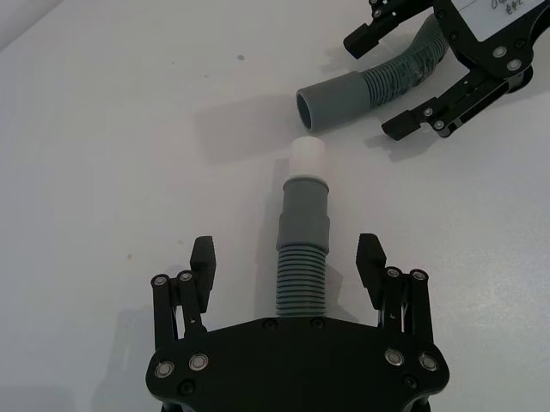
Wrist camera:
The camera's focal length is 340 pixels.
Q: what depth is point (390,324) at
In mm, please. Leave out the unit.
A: 113
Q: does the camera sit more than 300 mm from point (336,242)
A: No
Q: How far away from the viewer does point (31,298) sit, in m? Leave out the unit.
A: 0.131
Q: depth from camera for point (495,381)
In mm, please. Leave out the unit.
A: 140
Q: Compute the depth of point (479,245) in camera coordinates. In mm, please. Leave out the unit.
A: 169
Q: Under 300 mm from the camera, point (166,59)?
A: Yes
